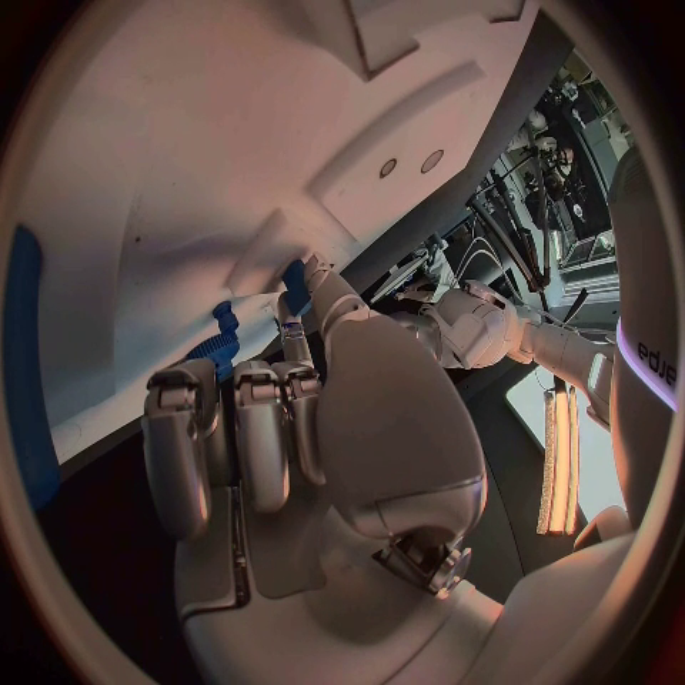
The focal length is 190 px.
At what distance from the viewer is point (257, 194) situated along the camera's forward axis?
6.8 centimetres

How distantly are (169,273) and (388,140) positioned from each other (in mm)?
112

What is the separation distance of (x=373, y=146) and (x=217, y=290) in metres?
0.106

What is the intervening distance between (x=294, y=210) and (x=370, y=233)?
0.107m

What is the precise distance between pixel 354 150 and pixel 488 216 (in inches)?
24.54

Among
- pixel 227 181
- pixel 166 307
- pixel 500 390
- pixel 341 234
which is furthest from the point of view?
pixel 500 390

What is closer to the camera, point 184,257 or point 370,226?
point 184,257

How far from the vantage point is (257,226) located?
8.3 cm

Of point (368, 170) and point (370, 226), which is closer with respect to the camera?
point (368, 170)

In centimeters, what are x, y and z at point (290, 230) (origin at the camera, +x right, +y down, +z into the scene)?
(-2.5, -4.7, 9.3)

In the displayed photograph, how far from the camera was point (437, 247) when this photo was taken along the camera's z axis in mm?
1186

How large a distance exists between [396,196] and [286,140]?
0.112 metres

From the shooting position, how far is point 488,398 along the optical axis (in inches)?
77.73

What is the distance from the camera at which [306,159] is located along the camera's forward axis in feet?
0.222

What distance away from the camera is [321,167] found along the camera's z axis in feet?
0.253

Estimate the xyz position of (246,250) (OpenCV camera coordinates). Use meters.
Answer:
(-0.048, -0.039, 0.091)

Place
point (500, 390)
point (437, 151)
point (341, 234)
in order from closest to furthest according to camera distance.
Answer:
point (437, 151)
point (341, 234)
point (500, 390)

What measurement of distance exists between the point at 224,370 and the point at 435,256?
4.944 ft

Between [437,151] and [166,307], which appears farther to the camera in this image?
[437,151]

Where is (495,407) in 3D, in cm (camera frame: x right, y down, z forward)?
(188.7, 62.5, 177.8)

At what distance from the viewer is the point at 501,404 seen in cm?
174.1

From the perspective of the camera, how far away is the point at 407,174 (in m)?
0.113

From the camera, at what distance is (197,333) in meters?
0.119
